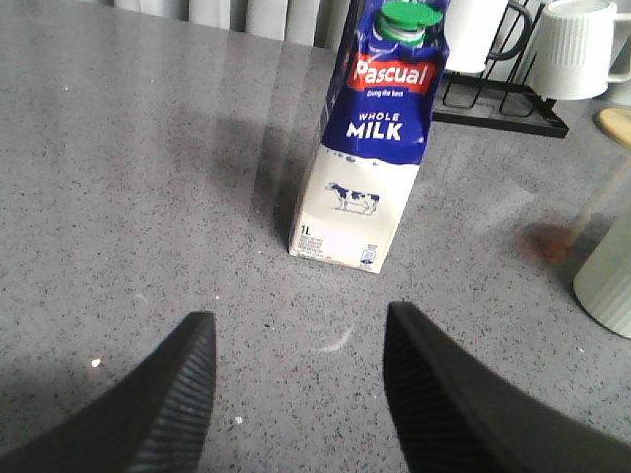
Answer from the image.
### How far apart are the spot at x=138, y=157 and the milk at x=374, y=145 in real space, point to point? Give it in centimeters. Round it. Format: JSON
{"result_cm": 24}

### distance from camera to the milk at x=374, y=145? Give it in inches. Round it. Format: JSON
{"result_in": 12}

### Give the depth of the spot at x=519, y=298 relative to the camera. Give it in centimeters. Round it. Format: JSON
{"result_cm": 41}

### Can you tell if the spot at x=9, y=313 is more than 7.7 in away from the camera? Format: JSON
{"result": true}

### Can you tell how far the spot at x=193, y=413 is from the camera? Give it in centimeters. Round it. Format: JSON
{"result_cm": 10}

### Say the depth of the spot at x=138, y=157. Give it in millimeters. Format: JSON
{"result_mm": 441}

